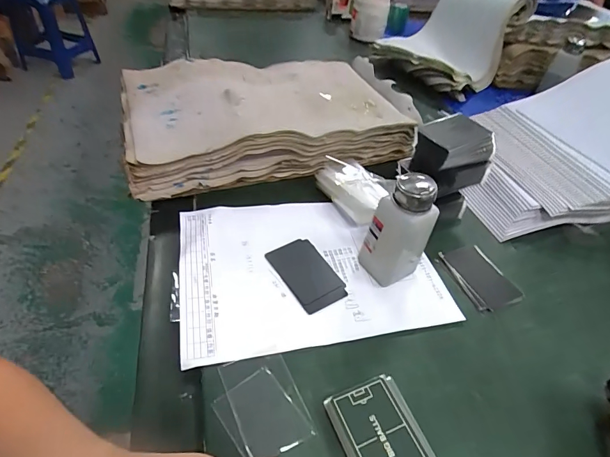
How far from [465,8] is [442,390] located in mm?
999

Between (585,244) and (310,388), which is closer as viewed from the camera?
(310,388)

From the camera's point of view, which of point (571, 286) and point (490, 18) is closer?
point (571, 286)

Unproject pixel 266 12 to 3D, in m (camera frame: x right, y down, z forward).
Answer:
(-0.120, -0.671, 1.165)

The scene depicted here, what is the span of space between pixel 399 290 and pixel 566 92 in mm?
543

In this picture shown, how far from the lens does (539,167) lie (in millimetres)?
543

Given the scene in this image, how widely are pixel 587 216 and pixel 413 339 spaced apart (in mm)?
359

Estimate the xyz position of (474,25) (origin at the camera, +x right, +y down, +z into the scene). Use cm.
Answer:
(44.3, -53.4, 98.4)

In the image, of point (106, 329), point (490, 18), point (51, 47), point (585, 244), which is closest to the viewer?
point (585, 244)

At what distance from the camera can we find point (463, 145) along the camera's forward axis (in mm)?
463

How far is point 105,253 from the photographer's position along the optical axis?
4.535ft

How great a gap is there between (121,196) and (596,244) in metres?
1.68

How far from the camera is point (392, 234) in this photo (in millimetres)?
386

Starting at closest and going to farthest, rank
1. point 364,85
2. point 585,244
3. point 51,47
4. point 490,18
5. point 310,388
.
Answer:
1. point 310,388
2. point 585,244
3. point 364,85
4. point 490,18
5. point 51,47

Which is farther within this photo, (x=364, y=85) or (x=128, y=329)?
(x=128, y=329)

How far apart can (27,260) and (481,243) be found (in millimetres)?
1459

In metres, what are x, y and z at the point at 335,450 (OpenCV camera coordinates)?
(0.025, 0.180, 0.304)

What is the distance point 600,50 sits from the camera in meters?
0.95

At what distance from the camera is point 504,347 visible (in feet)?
1.27

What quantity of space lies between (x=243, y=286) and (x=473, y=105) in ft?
2.39

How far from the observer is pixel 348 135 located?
534 millimetres

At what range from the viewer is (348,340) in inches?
14.86

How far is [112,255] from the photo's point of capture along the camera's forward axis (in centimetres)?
138.2
